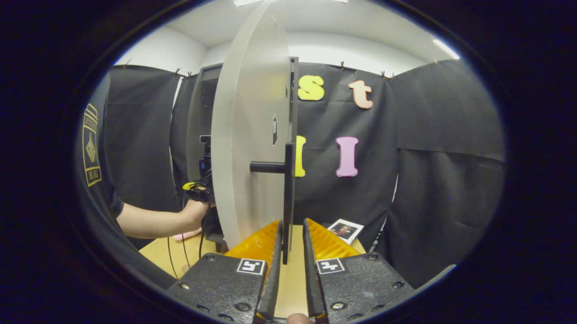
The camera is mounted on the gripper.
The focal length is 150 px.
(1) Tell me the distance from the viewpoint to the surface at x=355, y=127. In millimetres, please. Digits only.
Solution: 946
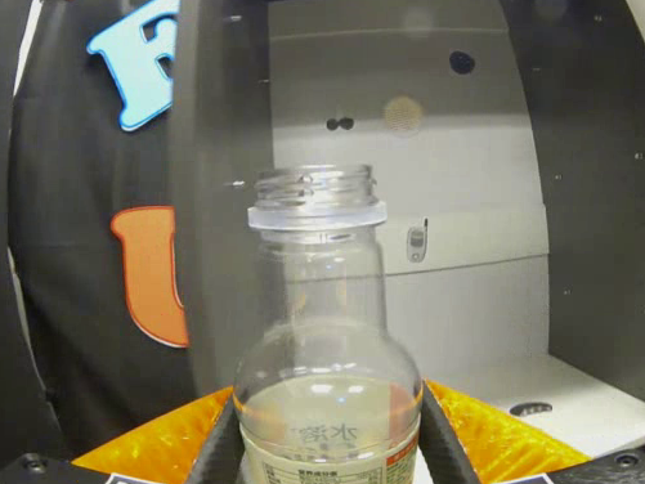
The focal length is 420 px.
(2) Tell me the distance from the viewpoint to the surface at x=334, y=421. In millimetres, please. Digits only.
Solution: 109
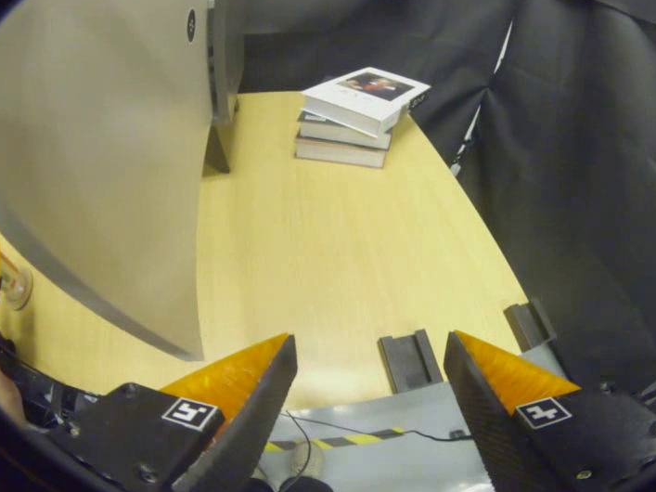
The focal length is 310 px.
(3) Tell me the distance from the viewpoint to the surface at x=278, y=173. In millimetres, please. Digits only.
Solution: 519
